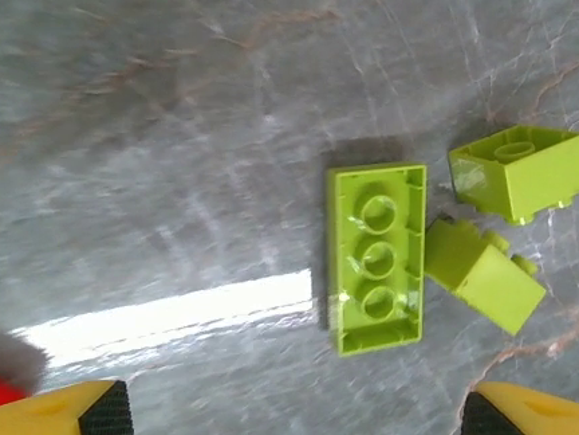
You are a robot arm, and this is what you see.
hmm, the lime green brick at 471,263... left of my hand or right? Tell me briefly. -> Right for the lime green brick at 471,263.
Where is the lime green lego at 374,199 left-right relative to the gripper fingers, and how far? (Unit: centimetres) Tell me briefly. -> It's 2.5 centimetres right.
How far does the hand need to go straight ahead to be even with the lime green brick at 471,263? (Unit: centimetres) Tell me briefly. -> Approximately 7.5 centimetres.
How much approach distance remains between the fingertips and the lime green lego at 374,199? (Unit: centimetres) Tell me briefly. -> About 8.7 centimetres along the axis.
